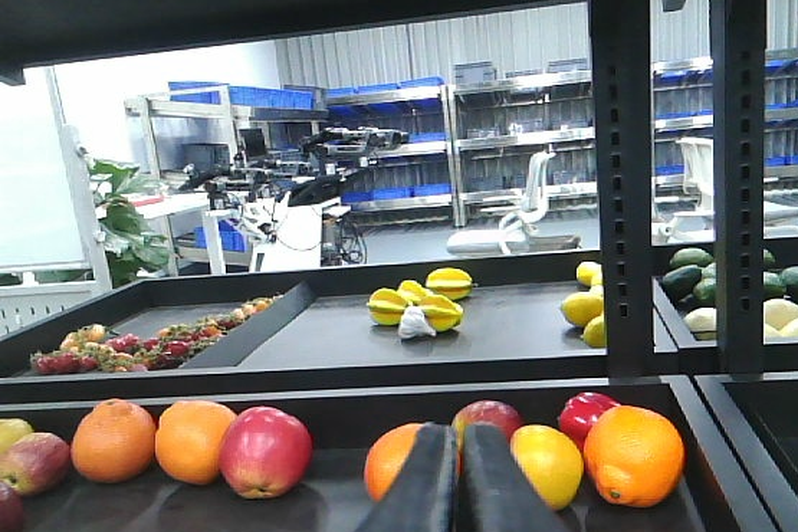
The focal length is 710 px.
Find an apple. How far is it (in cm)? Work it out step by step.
Position in the image: (266, 450)
Edges: (243, 497), (284, 413)
Span in the image = √((284 − 243)² + (497 − 413)²) = 93 px
Physical span ≈ 9.4 cm
Distance = focal length × physical span ÷ span in the image = 710 × 9.4 ÷ 93 = 71.8 cm
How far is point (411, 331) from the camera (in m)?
1.26
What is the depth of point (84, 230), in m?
1.57
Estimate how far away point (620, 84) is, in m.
0.75
